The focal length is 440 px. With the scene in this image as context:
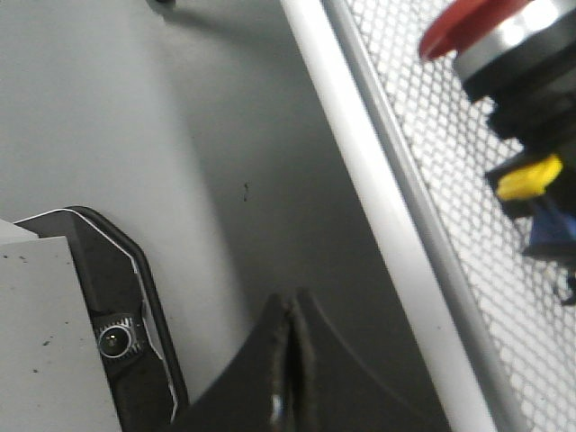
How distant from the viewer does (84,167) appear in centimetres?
92.8

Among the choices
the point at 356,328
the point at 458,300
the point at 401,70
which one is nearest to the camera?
the point at 458,300

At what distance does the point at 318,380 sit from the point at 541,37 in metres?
0.10

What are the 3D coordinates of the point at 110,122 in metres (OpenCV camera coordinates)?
(-0.374, -0.177, 0.952)

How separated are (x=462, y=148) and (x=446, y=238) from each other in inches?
1.85

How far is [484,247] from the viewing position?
209 mm

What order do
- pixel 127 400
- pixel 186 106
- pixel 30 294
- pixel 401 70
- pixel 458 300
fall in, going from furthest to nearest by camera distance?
pixel 186 106
pixel 127 400
pixel 30 294
pixel 401 70
pixel 458 300

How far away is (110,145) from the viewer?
3.094 feet

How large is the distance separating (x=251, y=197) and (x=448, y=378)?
0.76 m

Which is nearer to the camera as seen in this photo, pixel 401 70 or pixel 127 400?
pixel 401 70

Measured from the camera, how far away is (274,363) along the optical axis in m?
0.08

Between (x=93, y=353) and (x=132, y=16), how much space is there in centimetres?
71.5

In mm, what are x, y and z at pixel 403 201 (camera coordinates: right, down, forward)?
(57, -2, 213)

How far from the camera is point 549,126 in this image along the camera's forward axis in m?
0.11

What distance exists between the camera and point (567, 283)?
0.20 meters

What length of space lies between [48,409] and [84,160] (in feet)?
1.73

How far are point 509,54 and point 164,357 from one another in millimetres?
784

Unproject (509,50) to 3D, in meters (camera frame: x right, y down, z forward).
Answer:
(0.057, -0.039, 0.113)

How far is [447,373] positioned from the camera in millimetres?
197

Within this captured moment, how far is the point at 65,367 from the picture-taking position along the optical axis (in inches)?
24.46

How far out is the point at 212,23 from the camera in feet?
3.12

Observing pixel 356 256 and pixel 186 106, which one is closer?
pixel 356 256

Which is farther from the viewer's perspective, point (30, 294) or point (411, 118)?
point (30, 294)
